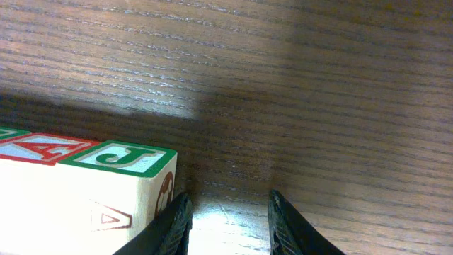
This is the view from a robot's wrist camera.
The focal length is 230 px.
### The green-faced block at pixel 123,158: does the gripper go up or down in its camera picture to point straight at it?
up

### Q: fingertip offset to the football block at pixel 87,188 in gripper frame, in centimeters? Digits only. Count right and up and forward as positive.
[-4.0, +2.6, -1.9]

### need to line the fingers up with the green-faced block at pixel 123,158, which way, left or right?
left

